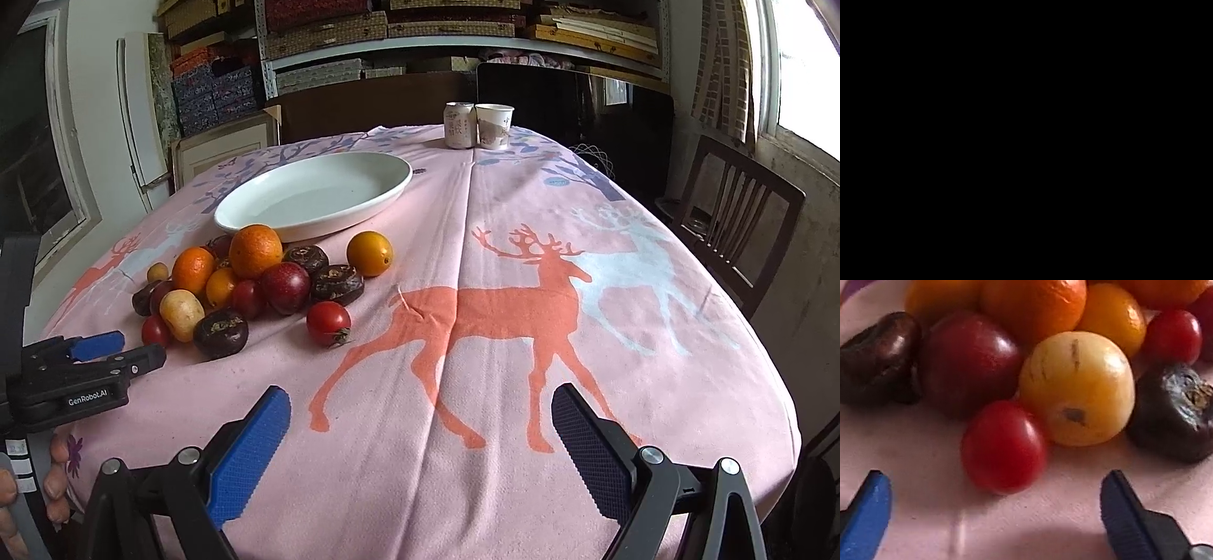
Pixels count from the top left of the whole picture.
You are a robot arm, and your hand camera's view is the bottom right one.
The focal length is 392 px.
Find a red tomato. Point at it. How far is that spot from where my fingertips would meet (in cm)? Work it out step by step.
Where the fingertips would meet: at (994, 482), depth ≈ 13.1 cm
Red tomato: at (1004, 449), depth ≈ 12.2 cm
Forward = object depth - fingertip depth = 12.2 - 13.1 = -0.9 cm
Right of the fingertips ≈ 0.3 cm
Down from the fingertips ≈ -1.3 cm
Total distance = √(forward² + right² + down²) = √((-0.9)² + 0.3² + (-1.3)²) = 1.6 cm
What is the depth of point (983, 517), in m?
0.13
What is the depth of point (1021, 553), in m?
0.12
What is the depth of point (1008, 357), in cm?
14.0
